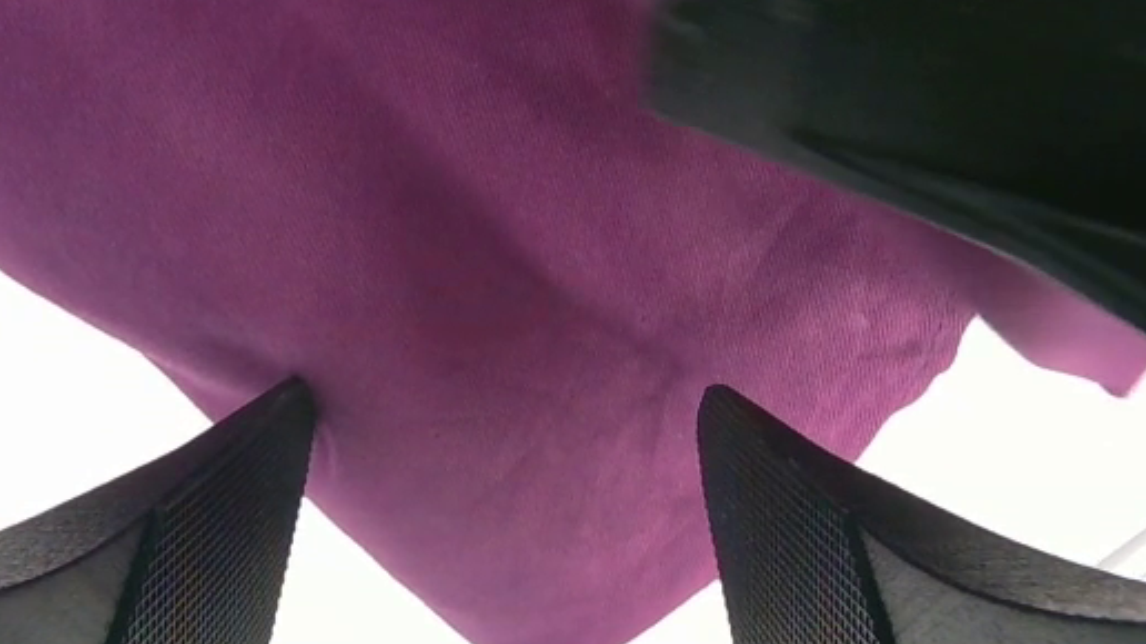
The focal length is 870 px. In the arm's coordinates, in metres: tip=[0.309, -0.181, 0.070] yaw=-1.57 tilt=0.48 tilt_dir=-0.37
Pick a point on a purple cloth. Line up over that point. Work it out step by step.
Purple cloth: pixel (252, 47)
Where the gripper would land: (492, 380)
Gap right in the image ≈ -0.036 m
Gap up in the image ≈ 0.061 m
Image right, in the arm's axes = (cos(yaw), sin(yaw)) = (cos(-1.57), sin(-1.57)) = (0.001, -1.000)
Image up, in the arm's axes = (-sin(yaw), cos(yaw)) = (1.000, 0.001)
Move = gap right * image right + gap up * image up = -0.036 * (0.001, -1.000) + 0.061 * (1.000, 0.001) = (0.061, 0.036) m
New position = tip + move = (0.309, -0.181) + (0.061, 0.036) = (0.370, -0.145) m
Length of the move = sqrt(0.061^2 + 0.036^2) = 0.071 m
Lined up before moving (within 0.02 m)? 0.071 >= 0.02, so no
